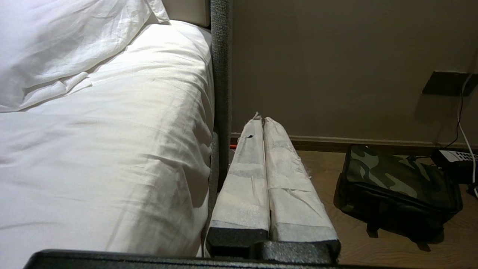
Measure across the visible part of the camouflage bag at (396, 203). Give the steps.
Real size ≈ 25.0 cm
Opposite edges: (389, 230), (410, 160)
Size in pixels = √((410 - 389)² + (230 - 160)²) = 73 px
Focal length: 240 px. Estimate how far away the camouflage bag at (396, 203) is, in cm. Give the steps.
Distance = focal length × real size / size in pixels = 240 × 25.0 / 73 = 82.2 cm
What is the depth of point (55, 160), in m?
0.247
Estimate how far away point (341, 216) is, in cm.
85.9
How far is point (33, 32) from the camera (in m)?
0.348
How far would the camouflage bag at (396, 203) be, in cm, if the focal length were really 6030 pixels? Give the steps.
Distance = focal length × real size / size in pixels = 6030 × 25.0 / 73 = 2065.1 cm
